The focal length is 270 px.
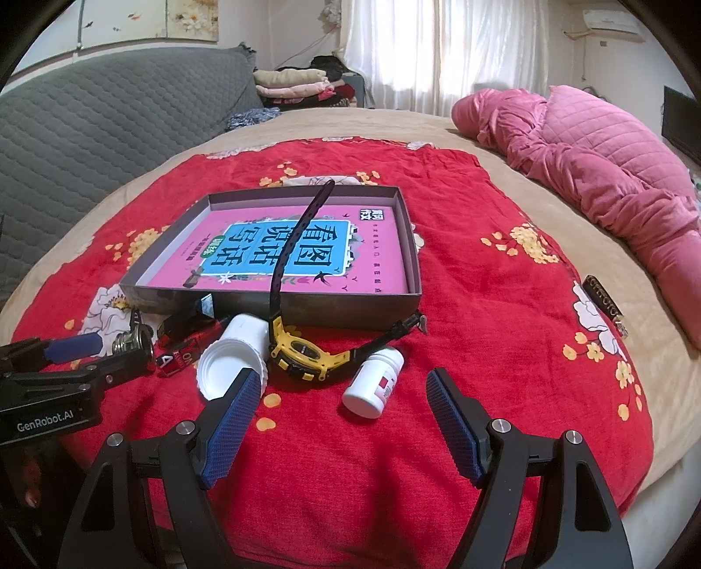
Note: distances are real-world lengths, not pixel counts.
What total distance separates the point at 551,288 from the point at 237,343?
1.053ft

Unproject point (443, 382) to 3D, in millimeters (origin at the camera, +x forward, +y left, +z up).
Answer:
(99, -39, -33)

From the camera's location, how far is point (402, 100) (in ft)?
7.000

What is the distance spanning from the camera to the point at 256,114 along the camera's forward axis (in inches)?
47.44

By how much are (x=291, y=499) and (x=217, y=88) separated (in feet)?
5.435

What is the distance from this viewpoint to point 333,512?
0.387 ft

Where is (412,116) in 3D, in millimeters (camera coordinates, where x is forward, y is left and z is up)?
(1216, -370, 1019)

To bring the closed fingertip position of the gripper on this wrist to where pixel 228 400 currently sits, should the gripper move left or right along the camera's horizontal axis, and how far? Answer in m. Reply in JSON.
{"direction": "left", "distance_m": 0.044}

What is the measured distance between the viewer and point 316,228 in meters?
0.325

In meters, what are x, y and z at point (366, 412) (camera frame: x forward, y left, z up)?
(0.159, -0.013, -0.071)

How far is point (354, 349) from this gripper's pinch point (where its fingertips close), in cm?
6.7

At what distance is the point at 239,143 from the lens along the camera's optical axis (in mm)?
766

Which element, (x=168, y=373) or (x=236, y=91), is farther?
(x=236, y=91)

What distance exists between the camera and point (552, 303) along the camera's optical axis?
0.229m

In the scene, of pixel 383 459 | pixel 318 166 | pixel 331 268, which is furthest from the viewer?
pixel 318 166

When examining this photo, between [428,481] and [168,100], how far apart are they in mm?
1359

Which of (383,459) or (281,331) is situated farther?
(281,331)

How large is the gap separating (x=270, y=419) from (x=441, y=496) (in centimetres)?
11.9

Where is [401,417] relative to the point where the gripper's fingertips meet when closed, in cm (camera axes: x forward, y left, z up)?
(3.3, -3.5, -4.0)

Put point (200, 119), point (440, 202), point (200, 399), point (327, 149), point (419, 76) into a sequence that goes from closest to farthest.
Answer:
1. point (200, 399)
2. point (440, 202)
3. point (327, 149)
4. point (200, 119)
5. point (419, 76)

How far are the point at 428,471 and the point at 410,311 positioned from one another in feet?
0.382

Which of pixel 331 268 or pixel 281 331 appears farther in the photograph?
pixel 331 268

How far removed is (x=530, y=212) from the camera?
0.411 metres

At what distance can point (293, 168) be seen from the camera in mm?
477

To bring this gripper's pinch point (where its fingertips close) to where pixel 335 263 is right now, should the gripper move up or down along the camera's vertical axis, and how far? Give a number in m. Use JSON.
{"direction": "up", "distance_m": 0.074}

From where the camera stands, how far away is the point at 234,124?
3.743 feet

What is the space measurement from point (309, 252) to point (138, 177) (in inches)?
33.72
